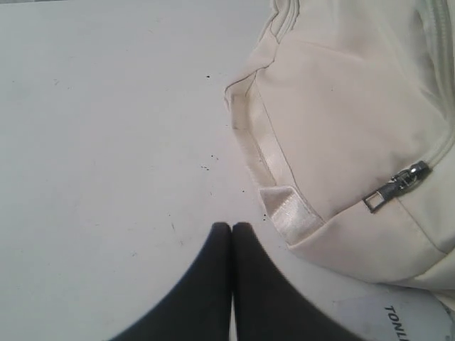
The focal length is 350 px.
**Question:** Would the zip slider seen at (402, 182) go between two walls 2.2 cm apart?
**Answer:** Yes.

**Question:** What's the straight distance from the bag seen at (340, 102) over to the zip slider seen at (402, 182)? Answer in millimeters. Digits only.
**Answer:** 82

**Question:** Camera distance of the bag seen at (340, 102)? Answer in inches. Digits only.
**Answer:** 10.4

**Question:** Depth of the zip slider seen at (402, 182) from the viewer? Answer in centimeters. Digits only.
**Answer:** 20.8

